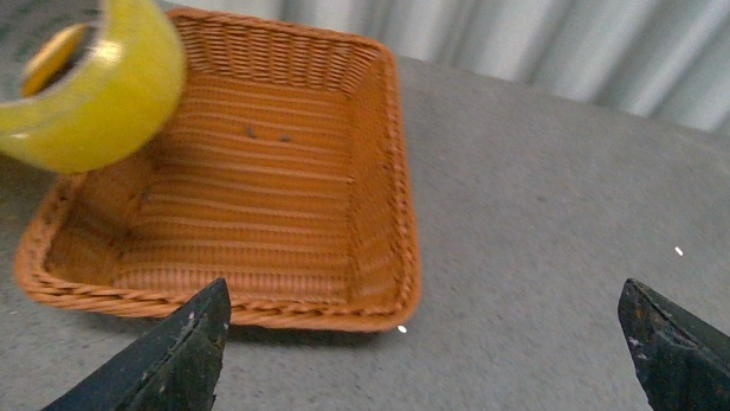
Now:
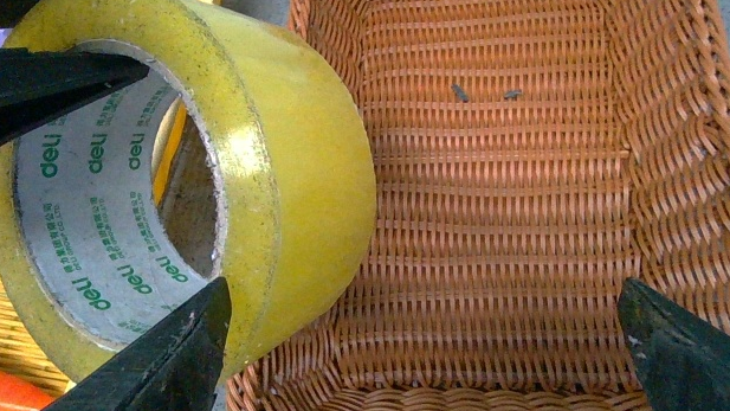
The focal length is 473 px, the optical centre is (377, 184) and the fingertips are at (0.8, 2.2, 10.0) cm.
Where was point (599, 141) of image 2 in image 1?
[336, 172]
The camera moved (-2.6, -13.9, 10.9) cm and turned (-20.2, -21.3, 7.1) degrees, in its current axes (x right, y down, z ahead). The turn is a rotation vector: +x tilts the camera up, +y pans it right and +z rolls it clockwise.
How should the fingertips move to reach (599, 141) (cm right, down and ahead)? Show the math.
Match in image 1: (336, 172)
Lens distortion: small
Without the rotation = (336, 172) rotated by (20.2, 21.3, -7.1) degrees = (508, -15)
Parallax in y = -15 − 141 = -156 px
Pixels from centre = -15 − 184 = -199 px
Depth = (focal length × move down − pixels from centre × move ahead) ÷ parallax = (473 × (-13.9) − (-199) × 10.9) ÷ (-156) = (-6574.7 − (-2169.1)) ÷ (-156) = -4405.6 ÷ (-156) = 28.2 cm
Right of the camera = (x − centre x) × depth ÷ focal length = (599 − 377) × 28.2 ÷ 473 = 13.2 cm
Down from the camera = (y − centre y) × depth ÷ focal length = (141 − 184) × 28.2 ÷ 473 = -2.6 cm
From the fingertips = (right, down, depth) − fingertips = (13.2, -2.6, 28.2) − (0.8, 2.2, 10.0) = (12.4, -4.8, 18.2) cm
Is that point where the fingertips would close? no
